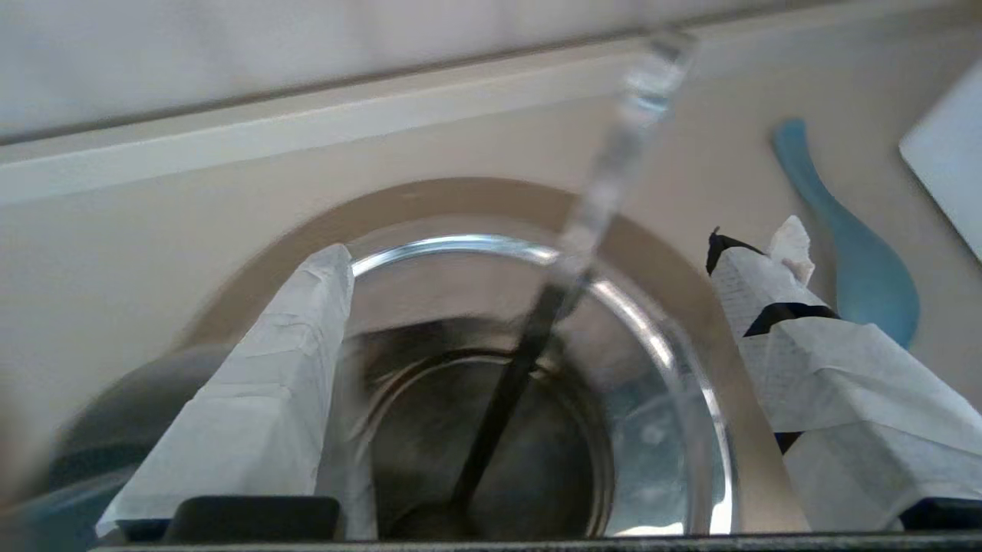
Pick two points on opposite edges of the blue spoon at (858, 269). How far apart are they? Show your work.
True size: about 13.3 cm
Edge pixels: (770, 142), (910, 344)
Size in pixels = sqrt((910 - 770)^2 + (344 - 142)^2) = 246 px
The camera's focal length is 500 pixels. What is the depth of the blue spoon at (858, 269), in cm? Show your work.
Depth = focal length * true size / size in pixels = 500 * 13.3 / 246 = 27.0 cm
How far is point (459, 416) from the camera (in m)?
0.244
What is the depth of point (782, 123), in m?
0.301
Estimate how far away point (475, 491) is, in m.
0.232
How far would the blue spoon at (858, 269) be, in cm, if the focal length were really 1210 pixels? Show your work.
Depth = focal length * true size / size in pixels = 1210 * 13.3 / 246 = 65.4 cm
